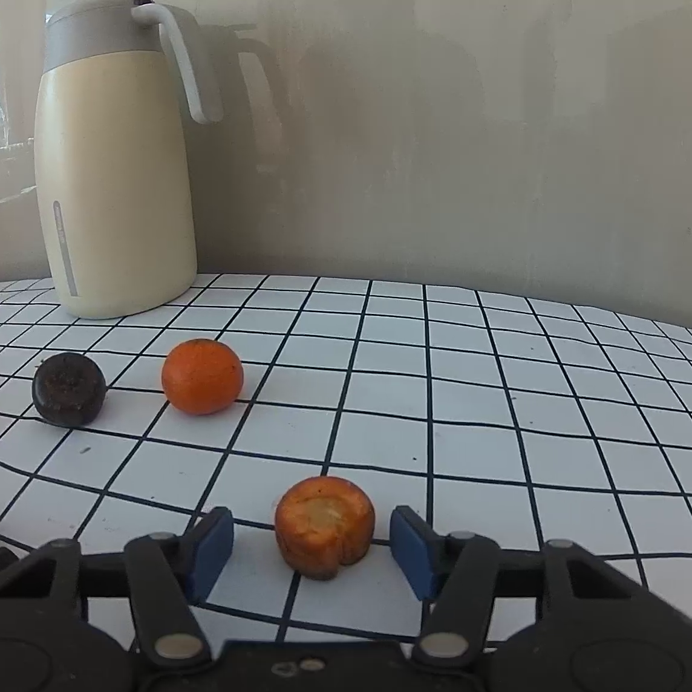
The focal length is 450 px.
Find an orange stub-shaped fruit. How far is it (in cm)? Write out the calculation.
Pixel: (325, 524)
Opposite edges: (281, 551), (368, 497)
Span in the image = √((368 - 281)² + (551 - 497)²) = 102 px
True span ≈ 3.6 cm
Distance = focal length · true span / span in the image = 450 · 3.6 / 102 = 15.9 cm
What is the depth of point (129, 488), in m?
0.189
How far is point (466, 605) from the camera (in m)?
0.067
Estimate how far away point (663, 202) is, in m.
0.296
